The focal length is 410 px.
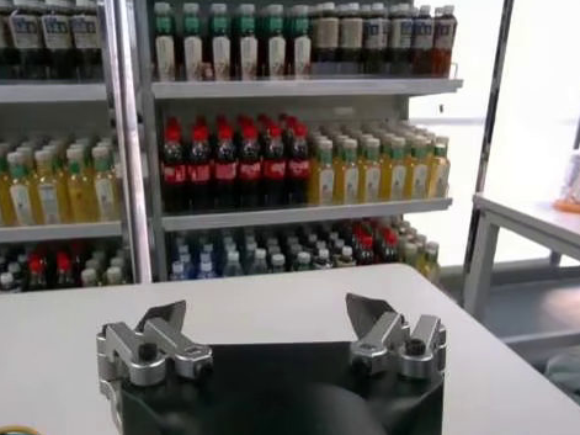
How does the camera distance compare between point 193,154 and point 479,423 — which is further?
point 193,154

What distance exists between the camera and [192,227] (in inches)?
44.11

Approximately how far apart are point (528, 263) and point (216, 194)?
6.403 ft

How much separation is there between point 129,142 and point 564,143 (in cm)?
211.9

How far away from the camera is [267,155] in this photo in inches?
45.29

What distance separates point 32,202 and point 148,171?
32.3 centimetres

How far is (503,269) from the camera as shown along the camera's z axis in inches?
89.64

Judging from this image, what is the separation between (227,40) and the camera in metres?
1.06

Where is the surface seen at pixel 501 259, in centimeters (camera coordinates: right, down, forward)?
(114.7, 22.8, 230.6)

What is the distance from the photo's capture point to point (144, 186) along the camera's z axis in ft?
3.40

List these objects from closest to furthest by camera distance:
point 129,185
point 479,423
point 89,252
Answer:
point 479,423 → point 129,185 → point 89,252

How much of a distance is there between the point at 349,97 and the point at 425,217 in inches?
28.86

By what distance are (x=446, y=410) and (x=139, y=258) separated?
807 mm

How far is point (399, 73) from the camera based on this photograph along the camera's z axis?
47.61 inches

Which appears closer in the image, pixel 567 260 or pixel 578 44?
pixel 578 44

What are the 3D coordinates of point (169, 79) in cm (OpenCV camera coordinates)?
(-32.0, -36.4, 105.6)

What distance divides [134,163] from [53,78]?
0.34m

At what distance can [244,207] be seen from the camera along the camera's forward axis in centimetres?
117.8

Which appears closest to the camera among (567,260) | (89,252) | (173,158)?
(173,158)

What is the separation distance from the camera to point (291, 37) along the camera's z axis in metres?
1.11

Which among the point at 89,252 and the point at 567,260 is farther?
the point at 567,260

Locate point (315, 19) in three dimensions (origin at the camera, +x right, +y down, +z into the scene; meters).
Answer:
(0.068, -0.542, 1.124)

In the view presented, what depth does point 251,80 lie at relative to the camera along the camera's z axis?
1075 millimetres
